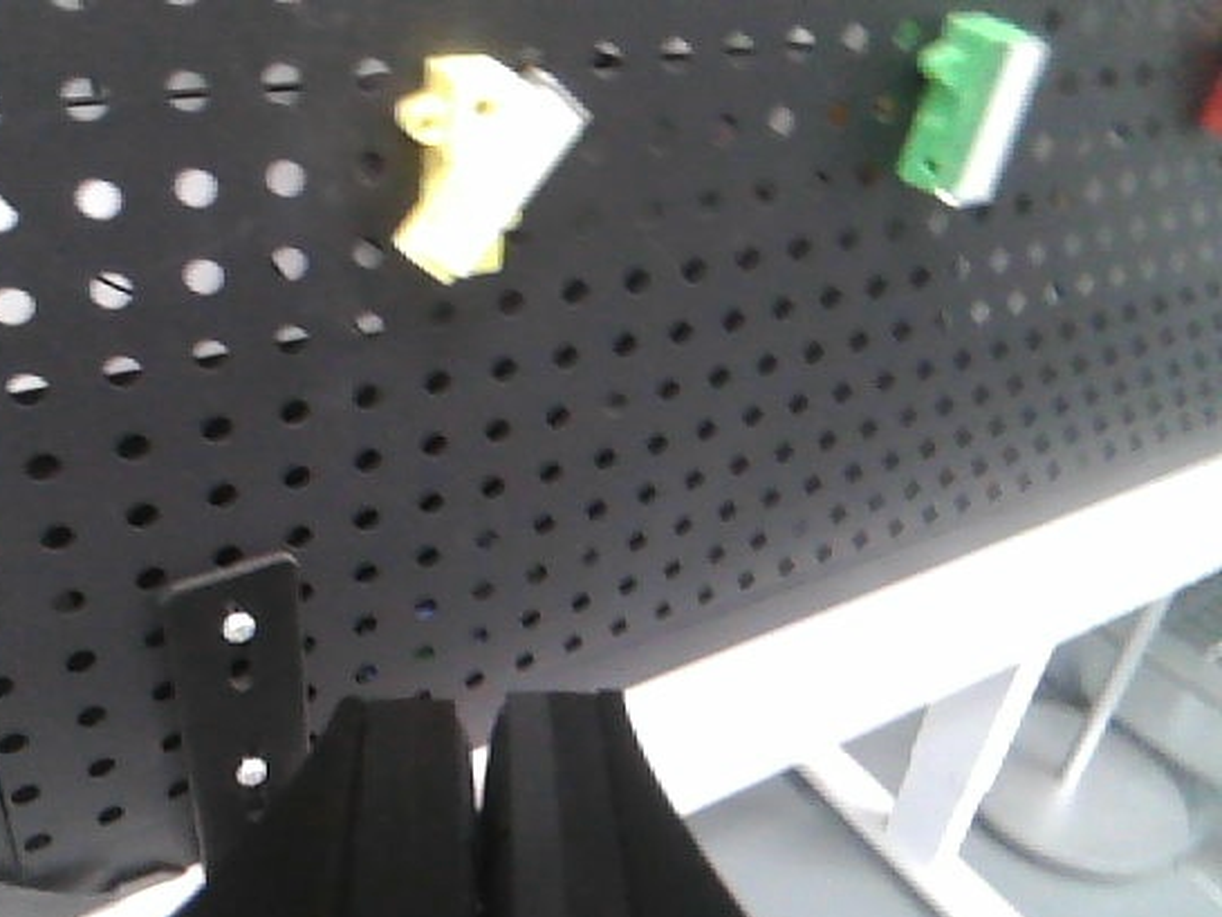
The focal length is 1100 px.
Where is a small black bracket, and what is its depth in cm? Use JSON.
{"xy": [232, 622], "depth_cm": 23.6}
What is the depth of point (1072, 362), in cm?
35.8
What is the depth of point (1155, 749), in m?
1.464
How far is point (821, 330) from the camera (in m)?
0.287
